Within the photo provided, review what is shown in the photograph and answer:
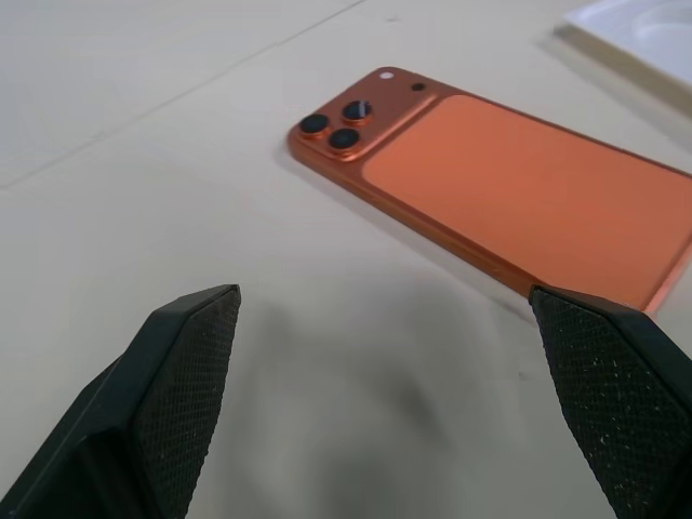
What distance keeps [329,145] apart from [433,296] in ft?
0.268

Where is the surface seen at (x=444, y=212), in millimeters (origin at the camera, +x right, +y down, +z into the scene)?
(35, -17, 153)

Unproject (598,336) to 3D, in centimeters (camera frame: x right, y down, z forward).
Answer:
(4.4, 1.4, 7.4)

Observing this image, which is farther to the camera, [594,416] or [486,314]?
[486,314]

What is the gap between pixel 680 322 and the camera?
0.122 metres

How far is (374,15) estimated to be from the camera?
268mm

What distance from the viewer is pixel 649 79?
196 millimetres

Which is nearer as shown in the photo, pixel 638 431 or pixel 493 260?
pixel 638 431

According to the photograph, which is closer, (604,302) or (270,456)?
(604,302)

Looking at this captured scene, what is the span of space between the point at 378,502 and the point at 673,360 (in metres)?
0.072

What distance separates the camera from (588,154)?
0.162 metres

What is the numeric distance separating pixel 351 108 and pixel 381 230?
0.067 metres

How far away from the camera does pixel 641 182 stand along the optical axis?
150mm

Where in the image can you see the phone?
(508,184)

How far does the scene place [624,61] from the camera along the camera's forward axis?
0.679 ft

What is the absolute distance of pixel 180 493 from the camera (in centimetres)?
6.6

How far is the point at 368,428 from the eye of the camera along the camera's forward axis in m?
0.114

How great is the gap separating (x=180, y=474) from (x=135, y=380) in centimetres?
1.8
